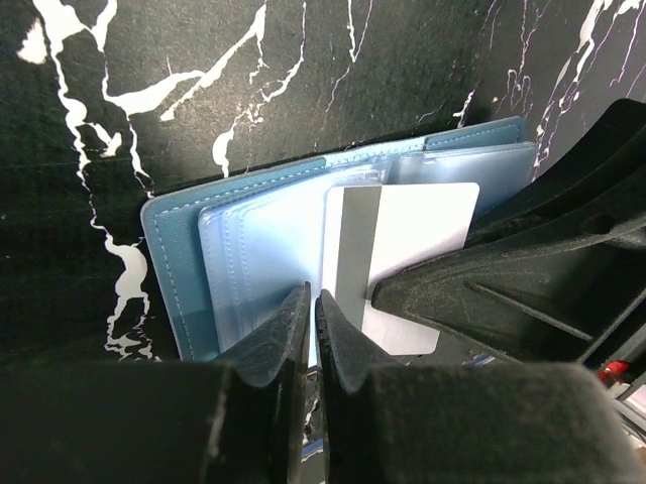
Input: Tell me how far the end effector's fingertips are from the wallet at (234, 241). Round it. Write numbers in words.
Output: Four centimetres
